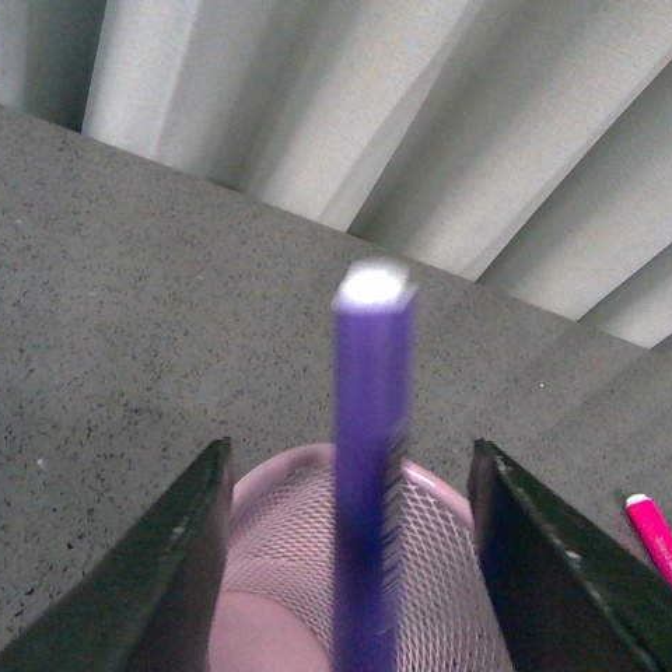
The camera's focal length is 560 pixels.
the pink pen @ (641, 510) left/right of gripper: Right
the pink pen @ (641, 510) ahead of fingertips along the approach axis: 17.1 centimetres
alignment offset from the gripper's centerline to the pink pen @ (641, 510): 20.9 centimetres right; 19.4 centimetres down
